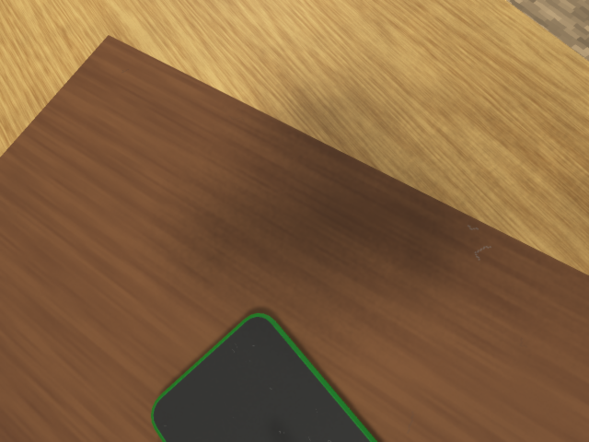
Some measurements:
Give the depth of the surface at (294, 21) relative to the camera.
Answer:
29cm.
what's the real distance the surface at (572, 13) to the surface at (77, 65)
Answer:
It's about 128cm.
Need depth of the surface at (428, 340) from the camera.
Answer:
Roughly 21cm.
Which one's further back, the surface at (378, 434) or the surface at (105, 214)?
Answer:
Looks like the surface at (105, 214).
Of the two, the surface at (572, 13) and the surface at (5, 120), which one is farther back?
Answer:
The surface at (572, 13).
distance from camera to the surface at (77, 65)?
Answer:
Looks like 31cm.
